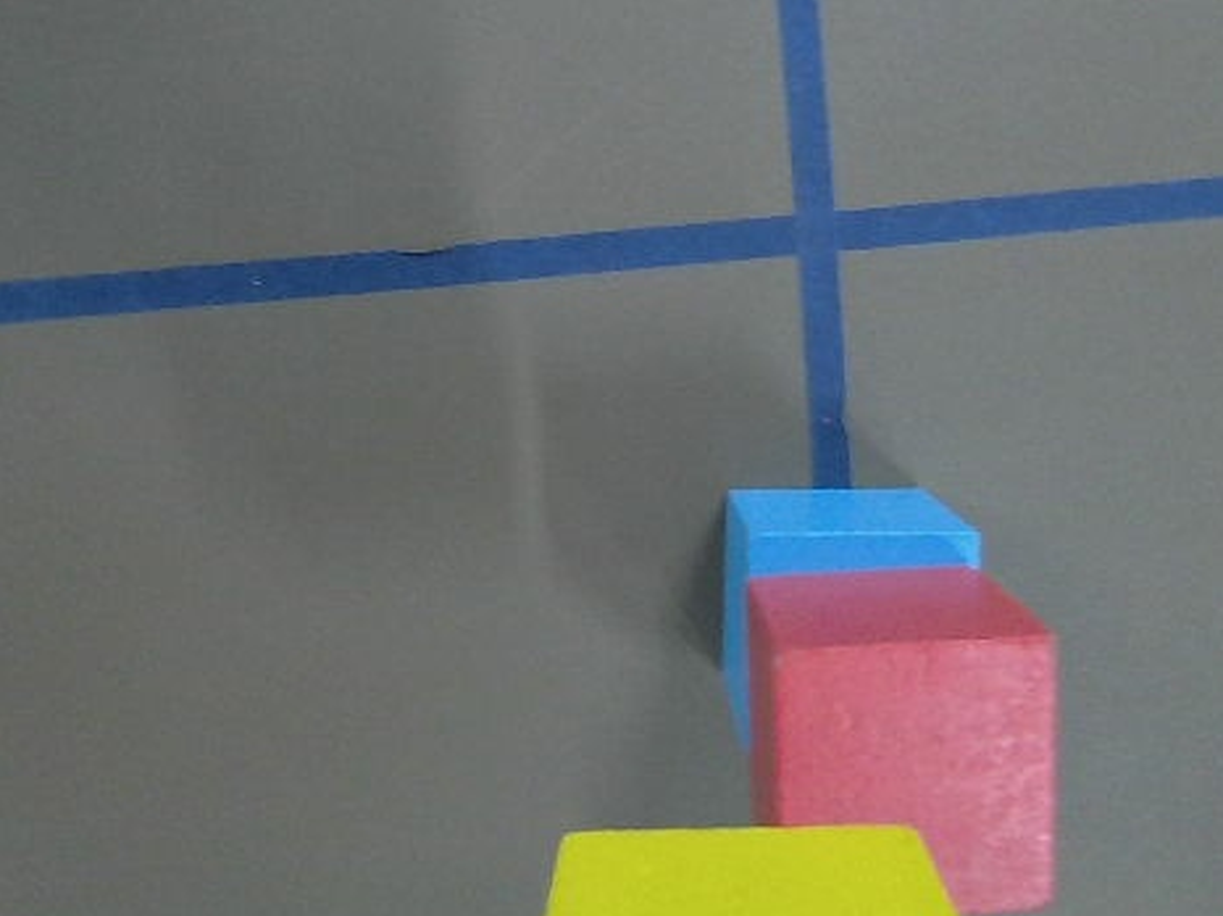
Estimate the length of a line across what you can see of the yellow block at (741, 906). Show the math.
Real size ≈ 4.8 cm
Endpoints: (548, 906), (950, 906)
Apparent size = 950 − 548 = 402 px
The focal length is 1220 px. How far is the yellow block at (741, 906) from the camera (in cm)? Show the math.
Depth = focal length × real size / apparent size = 1220 × 4.8 / 402 = 14.6 cm
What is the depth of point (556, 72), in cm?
29.8
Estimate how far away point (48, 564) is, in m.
0.30
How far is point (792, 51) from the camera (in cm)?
30.0
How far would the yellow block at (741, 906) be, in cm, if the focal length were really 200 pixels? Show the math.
Depth = focal length × real size / apparent size = 200 × 4.8 / 402 = 2.4 cm
